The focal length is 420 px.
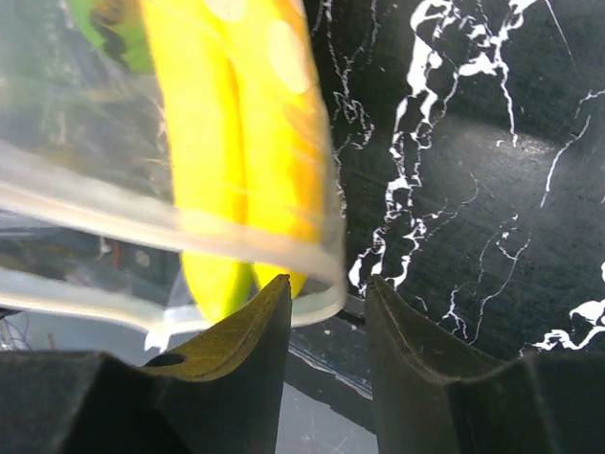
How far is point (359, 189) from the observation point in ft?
0.93

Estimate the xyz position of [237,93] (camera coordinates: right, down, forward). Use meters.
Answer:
(-0.027, -0.056, 0.176)

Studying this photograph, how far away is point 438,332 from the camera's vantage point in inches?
3.57

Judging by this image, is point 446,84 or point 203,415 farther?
point 446,84

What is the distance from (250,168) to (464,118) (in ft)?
0.42

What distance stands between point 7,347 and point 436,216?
90.9cm

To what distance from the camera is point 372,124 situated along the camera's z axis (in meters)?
0.26

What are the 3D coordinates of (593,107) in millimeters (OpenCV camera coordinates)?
(145, -59, 195)

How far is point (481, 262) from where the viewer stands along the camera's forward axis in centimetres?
26.2

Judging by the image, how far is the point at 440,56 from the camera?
0.725 ft

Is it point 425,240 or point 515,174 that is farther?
point 425,240

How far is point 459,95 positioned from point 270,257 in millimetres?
141

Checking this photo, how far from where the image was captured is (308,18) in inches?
9.81

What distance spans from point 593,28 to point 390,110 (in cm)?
10.8

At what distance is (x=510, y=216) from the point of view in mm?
240

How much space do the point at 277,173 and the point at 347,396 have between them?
0.28 m

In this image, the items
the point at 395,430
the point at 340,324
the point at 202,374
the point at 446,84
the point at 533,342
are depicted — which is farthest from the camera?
the point at 340,324

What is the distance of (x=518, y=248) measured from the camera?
0.806 ft

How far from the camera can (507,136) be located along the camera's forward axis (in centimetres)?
22.1

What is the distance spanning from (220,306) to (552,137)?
18.8 cm

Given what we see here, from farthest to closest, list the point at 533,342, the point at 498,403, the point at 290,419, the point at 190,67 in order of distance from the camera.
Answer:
the point at 290,419 > the point at 533,342 > the point at 190,67 > the point at 498,403

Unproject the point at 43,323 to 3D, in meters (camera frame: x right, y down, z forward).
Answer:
(-0.417, 0.156, 0.695)

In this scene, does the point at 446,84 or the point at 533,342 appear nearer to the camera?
the point at 446,84
